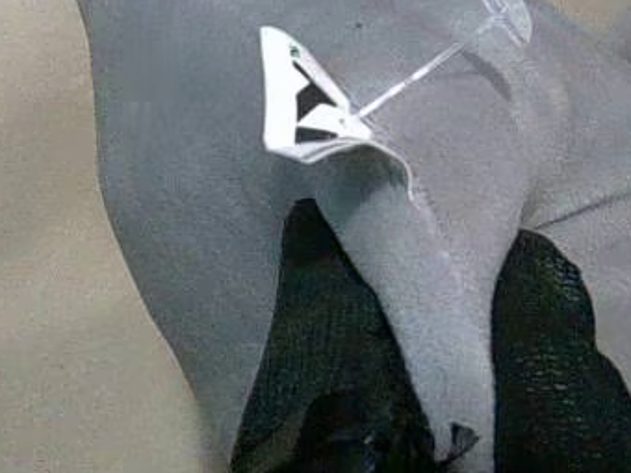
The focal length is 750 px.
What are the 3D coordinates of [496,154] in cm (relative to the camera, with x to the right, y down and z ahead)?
(2.0, -0.9, 8.3)

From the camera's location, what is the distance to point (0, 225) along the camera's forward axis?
609mm

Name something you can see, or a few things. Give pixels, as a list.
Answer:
- held pillow (232, 117)

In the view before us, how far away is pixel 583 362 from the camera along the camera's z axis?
64mm

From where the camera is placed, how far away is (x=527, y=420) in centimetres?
6.1

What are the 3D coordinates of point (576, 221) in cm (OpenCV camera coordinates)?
(4.1, -0.2, 11.5)

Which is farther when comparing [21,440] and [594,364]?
[21,440]

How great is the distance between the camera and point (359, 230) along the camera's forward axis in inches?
2.77

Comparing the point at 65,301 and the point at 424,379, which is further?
the point at 65,301

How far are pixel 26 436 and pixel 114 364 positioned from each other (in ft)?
0.241

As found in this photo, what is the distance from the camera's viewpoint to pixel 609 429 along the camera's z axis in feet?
0.196

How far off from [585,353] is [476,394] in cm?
1.1

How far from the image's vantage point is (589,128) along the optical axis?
12.2 cm

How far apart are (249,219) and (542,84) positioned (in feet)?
0.174

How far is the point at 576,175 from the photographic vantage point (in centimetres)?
11.6

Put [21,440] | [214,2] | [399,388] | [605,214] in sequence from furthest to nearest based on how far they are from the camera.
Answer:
[21,440]
[214,2]
[605,214]
[399,388]

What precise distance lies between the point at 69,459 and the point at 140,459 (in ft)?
0.161

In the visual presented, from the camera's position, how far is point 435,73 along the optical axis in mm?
98
